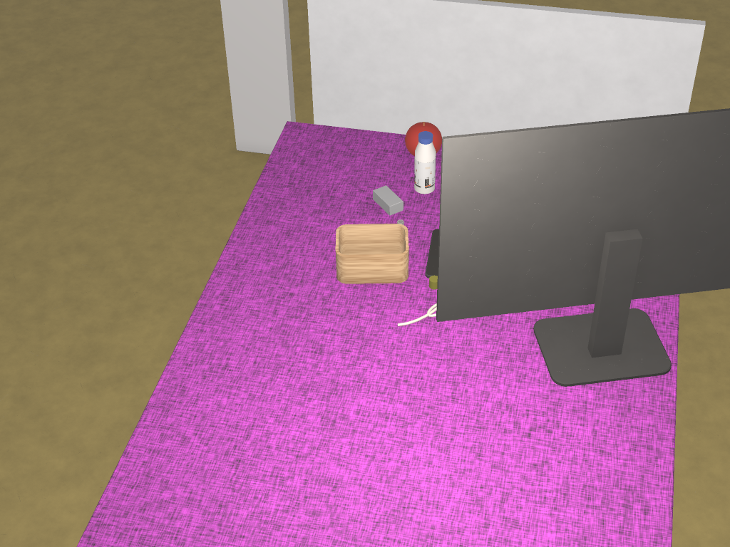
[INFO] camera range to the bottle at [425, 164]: 2.40 meters
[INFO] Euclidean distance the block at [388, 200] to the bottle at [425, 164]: 0.11 meters
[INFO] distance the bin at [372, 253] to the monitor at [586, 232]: 0.54 meters
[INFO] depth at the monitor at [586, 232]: 1.90 meters
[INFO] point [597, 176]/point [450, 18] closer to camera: point [597, 176]
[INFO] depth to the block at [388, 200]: 2.40 meters
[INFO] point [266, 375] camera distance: 2.06 meters
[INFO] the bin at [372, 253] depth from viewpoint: 2.30 meters
